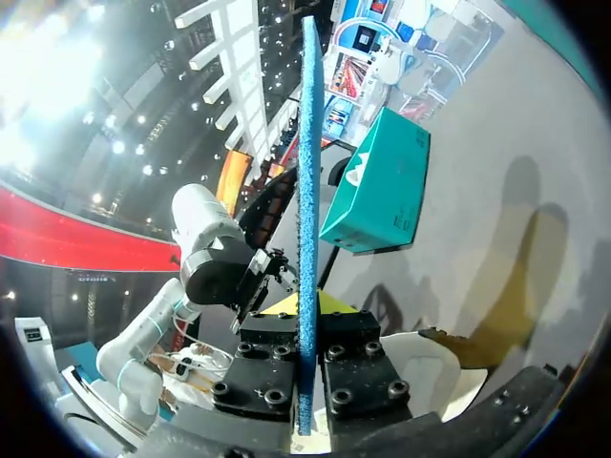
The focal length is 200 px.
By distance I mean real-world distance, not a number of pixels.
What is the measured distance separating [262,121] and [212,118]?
7.174 ft

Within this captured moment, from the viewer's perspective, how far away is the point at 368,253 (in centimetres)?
55.6

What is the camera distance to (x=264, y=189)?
8.663ft

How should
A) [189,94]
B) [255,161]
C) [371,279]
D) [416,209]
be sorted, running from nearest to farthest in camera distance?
[416,209], [371,279], [189,94], [255,161]

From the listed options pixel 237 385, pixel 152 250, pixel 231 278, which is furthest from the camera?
pixel 152 250

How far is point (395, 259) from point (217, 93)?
6.53 m

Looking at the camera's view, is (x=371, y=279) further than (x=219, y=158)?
No

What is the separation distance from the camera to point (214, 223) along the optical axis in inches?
10.62

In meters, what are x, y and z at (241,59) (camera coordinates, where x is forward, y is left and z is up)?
(4.652, 2.182, 5.093)

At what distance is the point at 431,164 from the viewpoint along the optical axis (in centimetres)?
37.3

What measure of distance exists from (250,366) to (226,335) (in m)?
2.76

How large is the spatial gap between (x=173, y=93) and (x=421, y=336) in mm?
6317

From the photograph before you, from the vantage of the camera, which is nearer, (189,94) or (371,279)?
(371,279)

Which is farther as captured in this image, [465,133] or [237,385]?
[465,133]

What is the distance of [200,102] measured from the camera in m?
4.61

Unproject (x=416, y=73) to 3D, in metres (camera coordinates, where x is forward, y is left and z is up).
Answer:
(3.419, -2.568, 3.520)

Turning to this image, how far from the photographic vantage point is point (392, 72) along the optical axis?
4343 mm

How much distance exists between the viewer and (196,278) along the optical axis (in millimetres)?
182

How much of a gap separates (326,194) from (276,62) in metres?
7.85

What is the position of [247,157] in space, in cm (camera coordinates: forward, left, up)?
(656.3, 215.0, 215.6)

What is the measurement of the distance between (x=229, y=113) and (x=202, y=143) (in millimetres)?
1384

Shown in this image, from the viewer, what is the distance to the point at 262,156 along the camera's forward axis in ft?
23.39

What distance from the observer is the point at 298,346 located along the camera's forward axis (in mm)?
70
